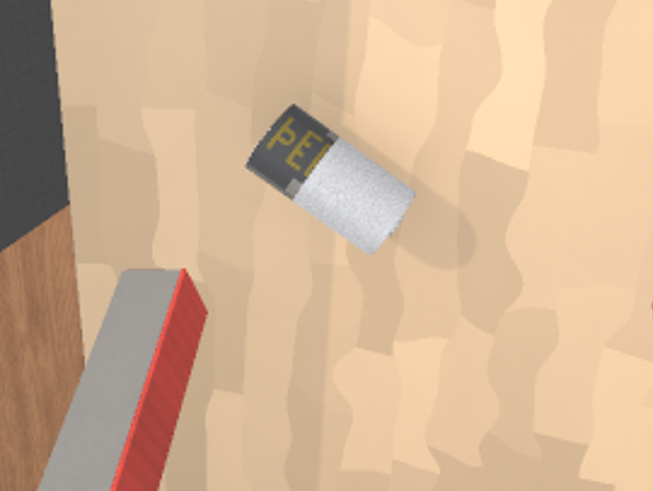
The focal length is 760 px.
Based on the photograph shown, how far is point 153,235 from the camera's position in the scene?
0.311m

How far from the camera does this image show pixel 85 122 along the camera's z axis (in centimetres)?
29.4

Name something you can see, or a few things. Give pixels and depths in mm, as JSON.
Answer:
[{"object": "battery", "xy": [330, 180], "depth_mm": 243}]

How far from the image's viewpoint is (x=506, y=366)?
286 mm

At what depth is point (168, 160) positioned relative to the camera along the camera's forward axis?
291 mm

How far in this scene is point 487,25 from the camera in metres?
0.224

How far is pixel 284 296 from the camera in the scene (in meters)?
0.304

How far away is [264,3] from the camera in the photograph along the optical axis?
24.7 cm
